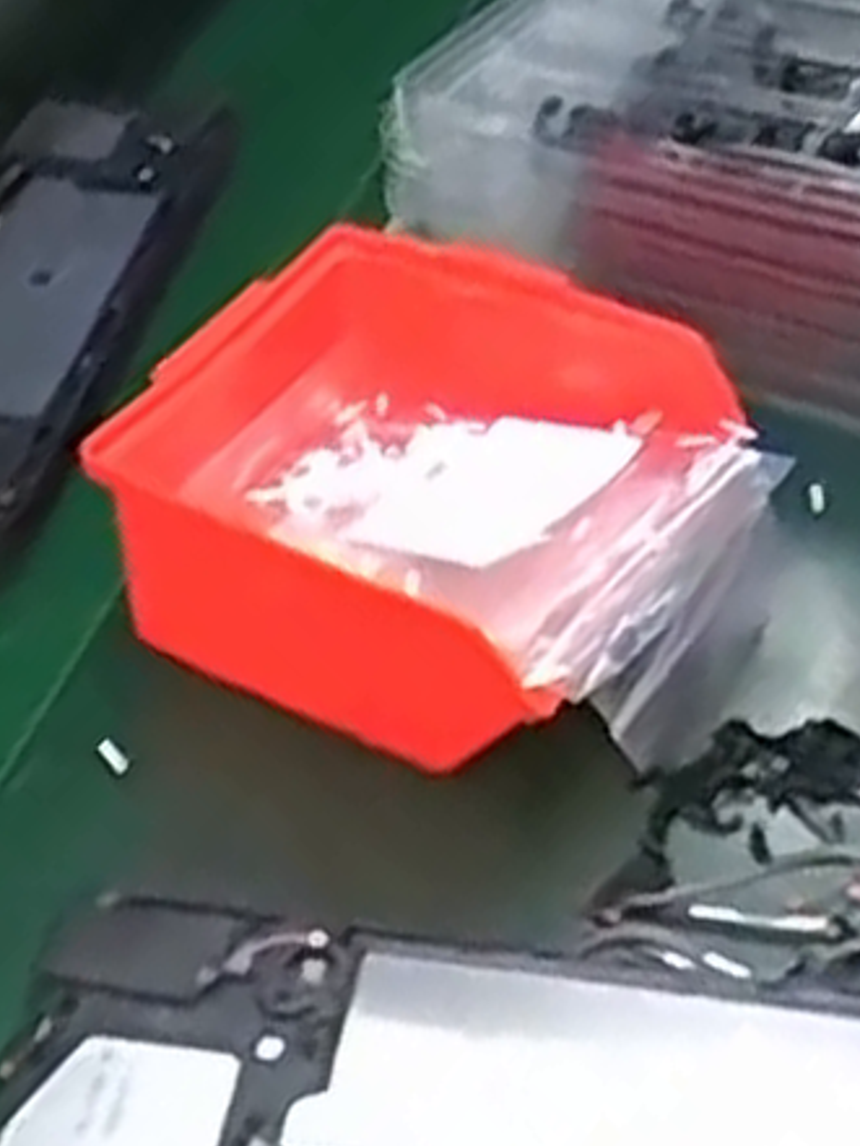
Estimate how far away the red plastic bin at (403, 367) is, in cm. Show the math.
Edge pixels: (529, 261), (239, 690)
Real size ≈ 13.7 cm
Apparent size = √((529 − 239)² + (690 − 261)²) = 518 px
Focal length ≈ 1910 px
Depth = focal length × real size ÷ apparent size = 1910 × 13.7 ÷ 518 = 50.5 cm
